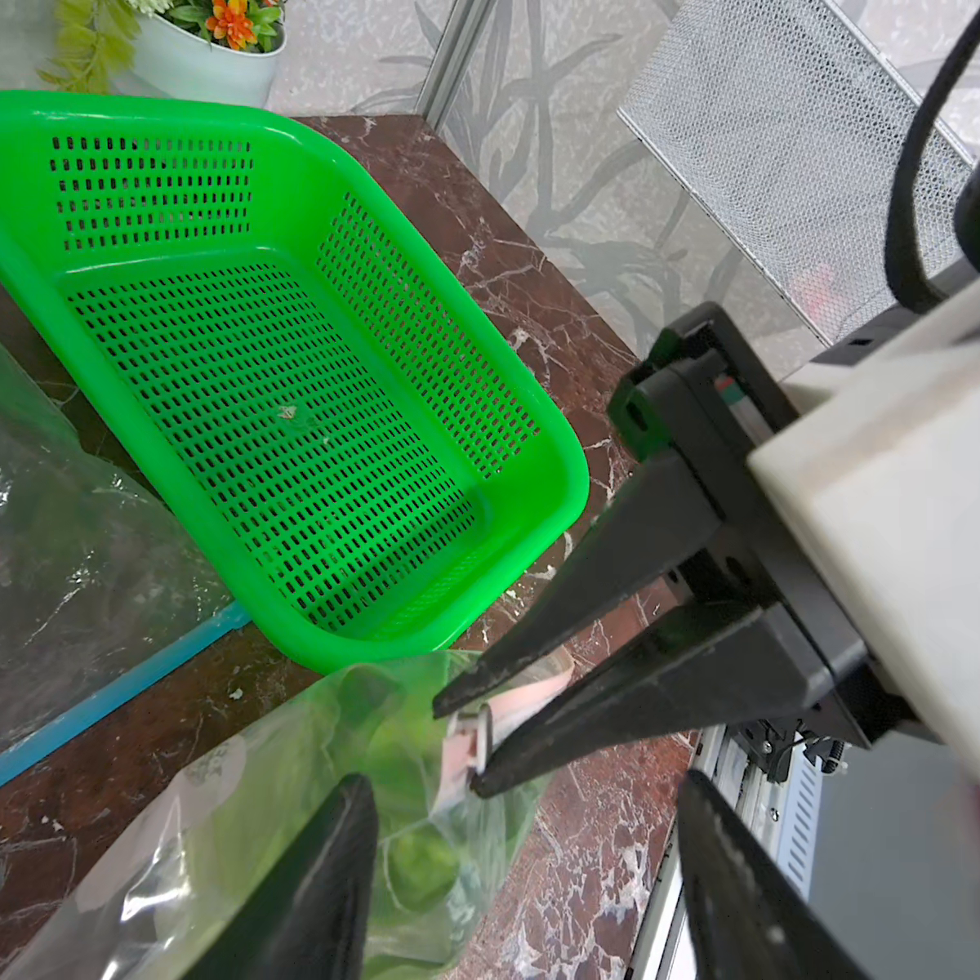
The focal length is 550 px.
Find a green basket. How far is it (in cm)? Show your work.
Location: (107, 108)
Edge pixels: (93, 95), (480, 615)
Size in the image = √((480 − 93)² + (615 − 95)²) = 648 px
Actual size ≈ 37.9 cm
Distance = focal length × actual size ÷ size in the image = 550 × 37.9 ÷ 648 = 32.2 cm
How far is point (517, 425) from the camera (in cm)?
44.5
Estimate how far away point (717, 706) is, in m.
0.113
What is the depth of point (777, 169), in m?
0.628
